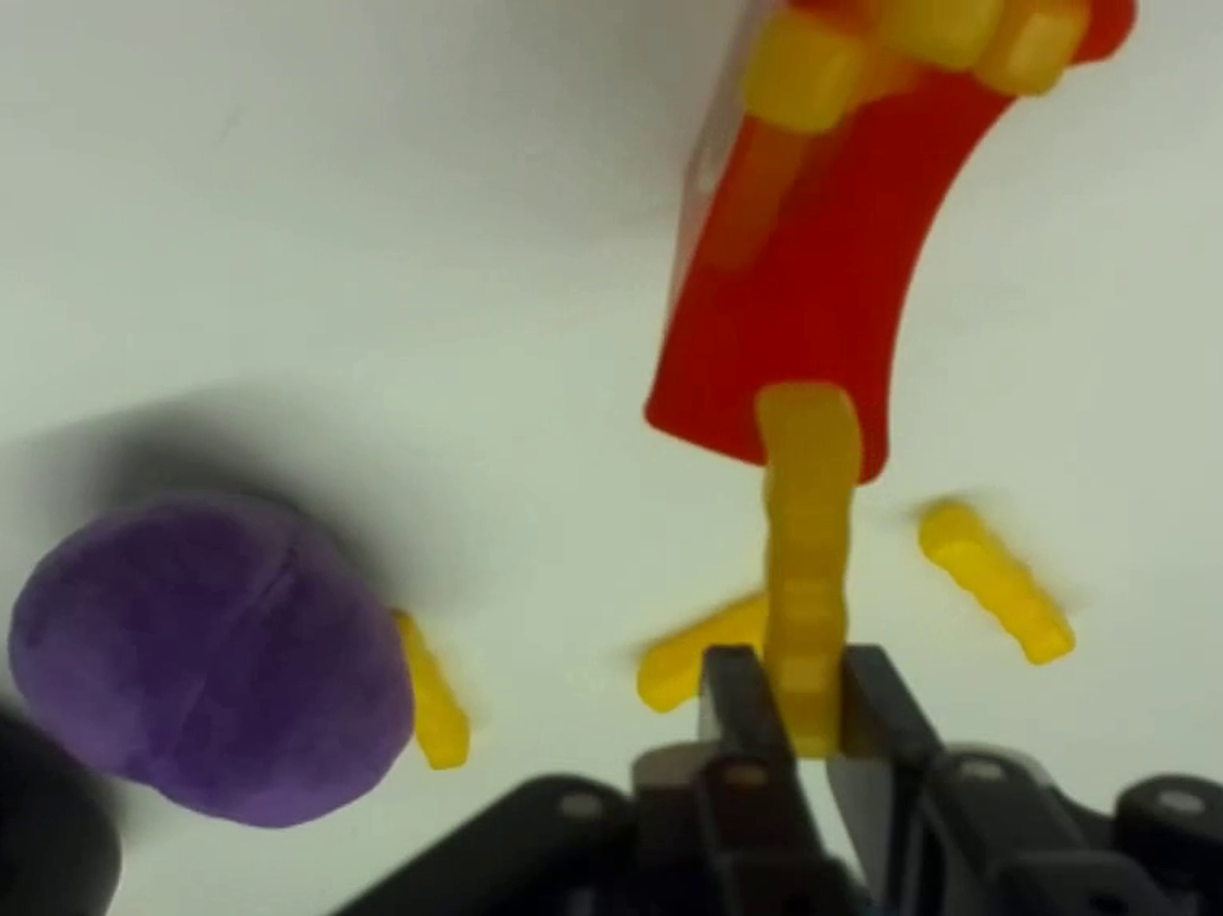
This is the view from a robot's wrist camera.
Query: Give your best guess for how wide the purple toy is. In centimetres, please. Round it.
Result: 9 centimeters
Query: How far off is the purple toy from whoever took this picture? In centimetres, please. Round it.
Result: 24 centimeters
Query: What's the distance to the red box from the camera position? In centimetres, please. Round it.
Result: 18 centimeters
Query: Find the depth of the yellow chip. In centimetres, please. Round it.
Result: 16 centimeters
